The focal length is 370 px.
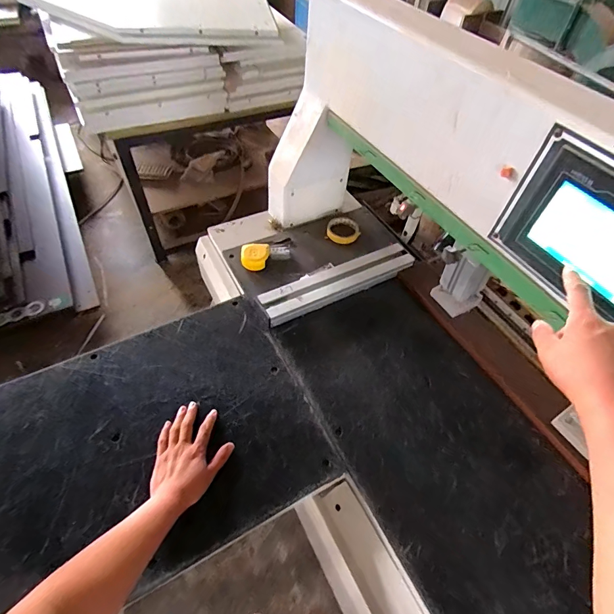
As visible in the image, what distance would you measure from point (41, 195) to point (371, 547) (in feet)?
6.355

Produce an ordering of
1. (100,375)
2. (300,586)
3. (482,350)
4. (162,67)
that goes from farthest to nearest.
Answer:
(162,67) > (300,586) > (482,350) > (100,375)

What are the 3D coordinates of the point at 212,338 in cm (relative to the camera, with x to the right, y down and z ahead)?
(-20.0, 6.7, 77.8)

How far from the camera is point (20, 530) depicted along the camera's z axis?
1.797 feet

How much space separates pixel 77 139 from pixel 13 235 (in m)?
0.934

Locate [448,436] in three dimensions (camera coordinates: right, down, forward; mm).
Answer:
(261, 238, 677)

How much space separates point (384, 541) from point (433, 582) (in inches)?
3.39

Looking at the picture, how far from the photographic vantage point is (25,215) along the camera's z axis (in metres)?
1.521

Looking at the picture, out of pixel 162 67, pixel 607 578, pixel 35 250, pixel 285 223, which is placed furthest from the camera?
pixel 35 250

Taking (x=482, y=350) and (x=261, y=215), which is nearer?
(x=482, y=350)

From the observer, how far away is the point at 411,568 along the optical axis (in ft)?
1.850

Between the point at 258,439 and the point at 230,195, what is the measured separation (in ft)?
5.258

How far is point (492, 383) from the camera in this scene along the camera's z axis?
75.8cm

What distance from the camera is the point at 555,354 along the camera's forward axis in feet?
1.222

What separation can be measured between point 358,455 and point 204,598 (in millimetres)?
820

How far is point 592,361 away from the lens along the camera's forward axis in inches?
13.42

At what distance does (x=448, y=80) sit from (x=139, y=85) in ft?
3.781

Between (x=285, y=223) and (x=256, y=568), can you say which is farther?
(x=256, y=568)

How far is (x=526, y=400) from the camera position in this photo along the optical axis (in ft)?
2.349

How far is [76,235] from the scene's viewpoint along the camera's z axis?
154.3 cm

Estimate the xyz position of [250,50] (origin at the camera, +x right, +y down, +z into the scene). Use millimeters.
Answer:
(-226, -1018, 1459)

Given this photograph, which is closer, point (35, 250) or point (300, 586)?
point (300, 586)

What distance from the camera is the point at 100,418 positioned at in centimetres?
65.4
